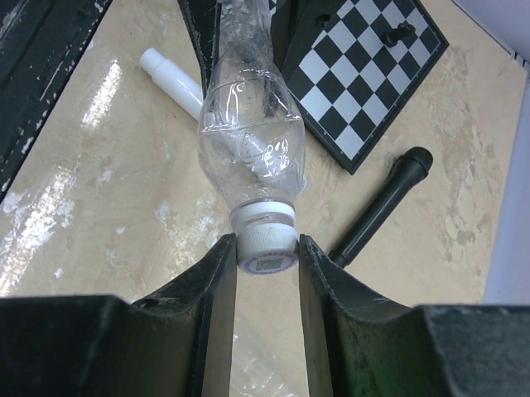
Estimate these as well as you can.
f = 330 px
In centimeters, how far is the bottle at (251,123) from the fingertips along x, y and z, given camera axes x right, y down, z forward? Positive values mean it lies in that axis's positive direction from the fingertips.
(-0.9, -5.8, 1.3)
